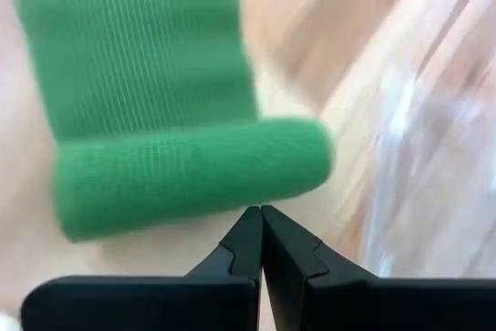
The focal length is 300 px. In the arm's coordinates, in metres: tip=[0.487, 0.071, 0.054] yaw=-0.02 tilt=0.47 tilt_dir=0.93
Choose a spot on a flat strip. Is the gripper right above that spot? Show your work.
Flat strip: at (131, 63)
Spot straight below the gripper: (225, 206)
Offset right in the picture ≈ -0.048 m
Offset up in the picture ≈ 0.069 m
Picture right, in the arm's axes = (cos(yaw), sin(yaw)) = (cos(-0.02), sin(-0.02)) = (1.000, -0.020)
Picture up, in the arm's axes = (-sin(yaw), cos(yaw)) = (0.020, 1.000)
Move = offset right * picture right + offset up * picture up = -0.048 * (1.000, -0.020) + 0.069 * (0.020, 1.000) = (-0.047, 0.070) m
New position = tip + move = (0.487, 0.071) + (-0.047, 0.070) = (0.440, 0.141) m
Length of the move = sqrt((-0.047)^2 + 0.070^2) = 0.084 m
Lined up (within 0.02 m)? 0.084 >= 0.02, so no
